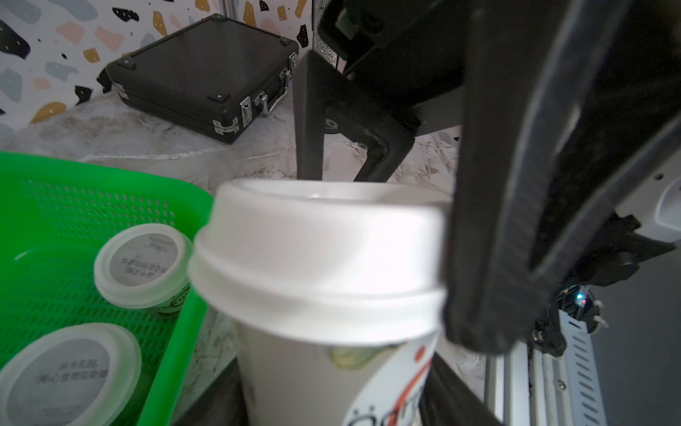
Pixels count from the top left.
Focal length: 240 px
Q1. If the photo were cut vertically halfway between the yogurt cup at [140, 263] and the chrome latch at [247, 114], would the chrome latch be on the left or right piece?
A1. Right.

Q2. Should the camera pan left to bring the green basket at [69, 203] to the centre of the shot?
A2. Yes.

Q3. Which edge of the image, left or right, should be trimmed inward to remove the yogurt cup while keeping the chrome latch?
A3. Left.

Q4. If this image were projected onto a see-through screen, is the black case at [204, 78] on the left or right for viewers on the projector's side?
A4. Left.

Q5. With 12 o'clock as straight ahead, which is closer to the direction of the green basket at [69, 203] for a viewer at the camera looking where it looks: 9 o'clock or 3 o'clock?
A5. 9 o'clock.

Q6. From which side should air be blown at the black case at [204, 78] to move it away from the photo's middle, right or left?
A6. Right.

